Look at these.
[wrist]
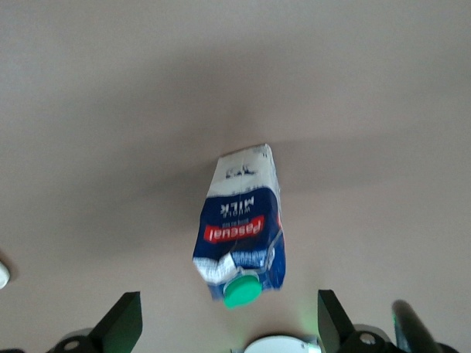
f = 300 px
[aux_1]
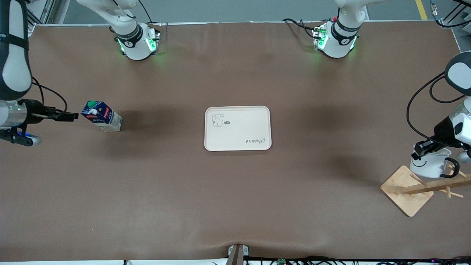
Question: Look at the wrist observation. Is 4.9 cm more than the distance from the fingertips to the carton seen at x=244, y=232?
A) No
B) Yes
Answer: A

